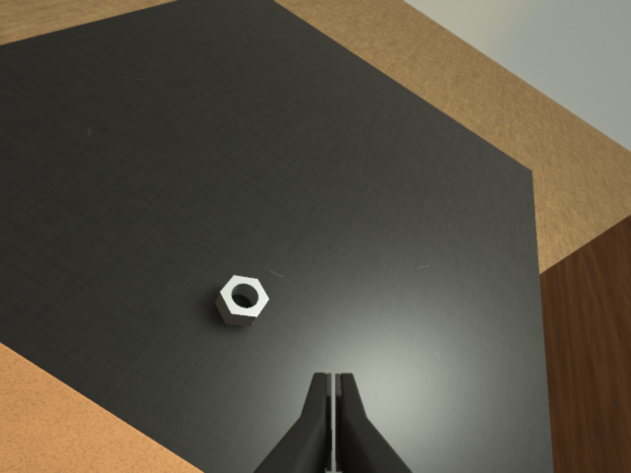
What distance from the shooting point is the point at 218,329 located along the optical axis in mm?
282

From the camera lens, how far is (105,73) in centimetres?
39.8

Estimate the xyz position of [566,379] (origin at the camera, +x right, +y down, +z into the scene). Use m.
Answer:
(0.399, 0.228, 0.618)

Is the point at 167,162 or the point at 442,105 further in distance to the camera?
the point at 442,105

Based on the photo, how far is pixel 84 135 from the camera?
1.111ft

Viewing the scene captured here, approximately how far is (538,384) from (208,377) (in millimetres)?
320

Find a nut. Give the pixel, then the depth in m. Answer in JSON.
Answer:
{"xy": [246, 291], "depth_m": 0.302}

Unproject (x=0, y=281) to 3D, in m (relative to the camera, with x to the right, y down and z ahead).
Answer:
(-0.196, 0.028, 0.243)

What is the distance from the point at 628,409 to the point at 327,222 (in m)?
0.470

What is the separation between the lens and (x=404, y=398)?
31.0cm

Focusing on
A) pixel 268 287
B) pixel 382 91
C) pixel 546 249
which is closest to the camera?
pixel 268 287

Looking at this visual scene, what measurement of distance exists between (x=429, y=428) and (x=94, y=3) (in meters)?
2.062

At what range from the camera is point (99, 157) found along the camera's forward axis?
33.1 centimetres

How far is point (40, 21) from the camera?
1457 millimetres

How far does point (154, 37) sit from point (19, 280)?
35.1cm

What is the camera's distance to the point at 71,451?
0.186 m

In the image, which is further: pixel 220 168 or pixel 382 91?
pixel 382 91

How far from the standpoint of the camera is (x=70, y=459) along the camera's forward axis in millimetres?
184
